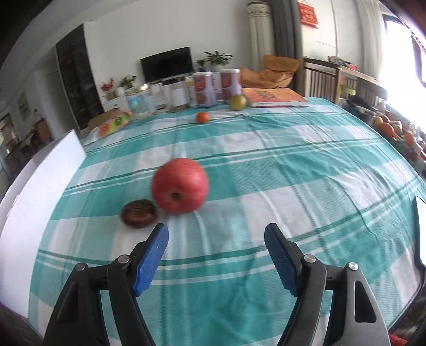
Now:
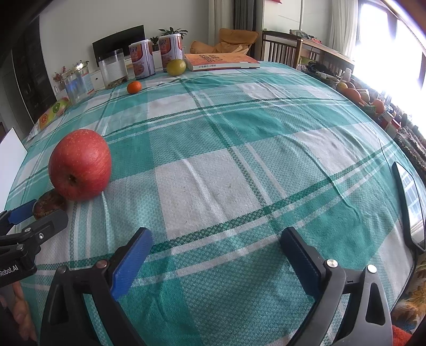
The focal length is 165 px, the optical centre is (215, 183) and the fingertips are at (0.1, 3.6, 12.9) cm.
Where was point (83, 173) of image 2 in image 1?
[192, 194]
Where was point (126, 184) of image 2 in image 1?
[218, 205]
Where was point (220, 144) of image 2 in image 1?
[285, 182]
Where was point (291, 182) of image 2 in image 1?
[333, 213]
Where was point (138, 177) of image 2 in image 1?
[228, 202]
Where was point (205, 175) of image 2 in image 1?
[277, 205]
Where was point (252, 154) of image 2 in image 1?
[307, 192]
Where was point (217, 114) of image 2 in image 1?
[281, 156]
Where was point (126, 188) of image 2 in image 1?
[219, 209]
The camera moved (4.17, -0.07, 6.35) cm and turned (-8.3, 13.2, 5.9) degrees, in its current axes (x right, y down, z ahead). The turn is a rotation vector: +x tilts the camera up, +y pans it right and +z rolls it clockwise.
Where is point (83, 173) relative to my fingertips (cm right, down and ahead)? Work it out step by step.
In image 1: (192, 194)
Lens distortion: too large to triangulate
Depth by eye ≈ 10.1 cm
Right of the camera ≈ -10.7 cm
Down from the camera ≈ -0.8 cm
From the fingertips = (right, down, depth) − fingertips = (-10.7, -0.8, 10.1) − (0.1, 3.6, 12.9) = (-10.8, -4.4, -2.8) cm
If I closed now, would that point be between the fingertips? no
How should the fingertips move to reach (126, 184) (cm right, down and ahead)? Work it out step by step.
In image 1: (218, 205)
Lens distortion: too large to triangulate
Depth by eye ≈ 14.1 cm
Right of the camera ≈ -8.6 cm
Down from the camera ≈ 0.1 cm
From the fingertips = (right, down, depth) − fingertips = (-8.6, 0.1, 14.1) − (0.1, 3.6, 12.9) = (-8.7, -3.5, 1.2) cm
If I closed now, would that point be between the fingertips? no
